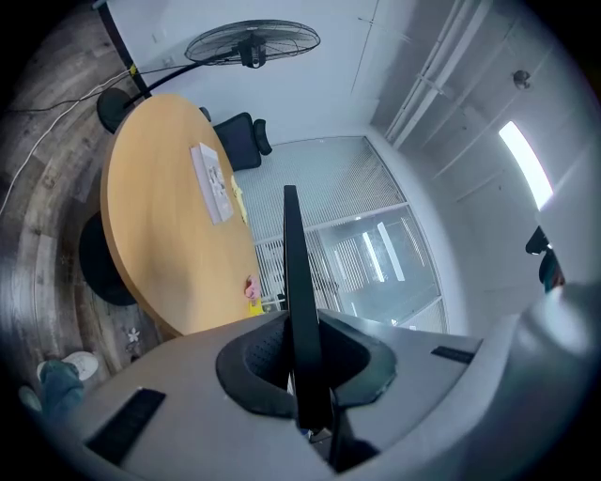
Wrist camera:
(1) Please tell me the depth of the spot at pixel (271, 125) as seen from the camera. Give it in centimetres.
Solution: 129.7cm
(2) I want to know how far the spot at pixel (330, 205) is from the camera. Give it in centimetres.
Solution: 129.8cm
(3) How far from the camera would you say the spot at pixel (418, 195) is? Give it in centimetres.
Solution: 141.1cm
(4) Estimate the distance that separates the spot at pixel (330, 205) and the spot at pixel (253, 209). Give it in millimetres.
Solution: 714mm
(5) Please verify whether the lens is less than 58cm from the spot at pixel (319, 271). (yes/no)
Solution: no
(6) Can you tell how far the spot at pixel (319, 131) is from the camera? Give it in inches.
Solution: 61.4in
